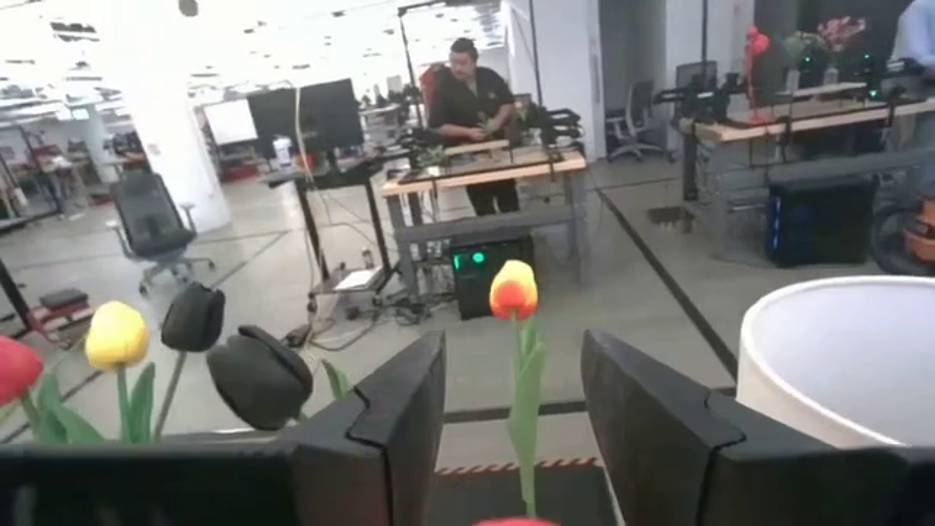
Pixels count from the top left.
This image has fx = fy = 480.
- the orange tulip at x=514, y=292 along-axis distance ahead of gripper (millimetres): 201
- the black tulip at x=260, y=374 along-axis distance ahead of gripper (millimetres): 71
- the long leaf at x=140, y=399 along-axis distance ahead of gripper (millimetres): 165
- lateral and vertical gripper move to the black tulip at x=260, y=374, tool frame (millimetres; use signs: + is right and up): (-97, -56)
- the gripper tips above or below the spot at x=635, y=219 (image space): below
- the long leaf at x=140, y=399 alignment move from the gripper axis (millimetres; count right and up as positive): (-229, -138)
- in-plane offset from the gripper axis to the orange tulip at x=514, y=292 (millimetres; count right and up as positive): (+20, -76)
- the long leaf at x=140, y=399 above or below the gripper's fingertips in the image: below
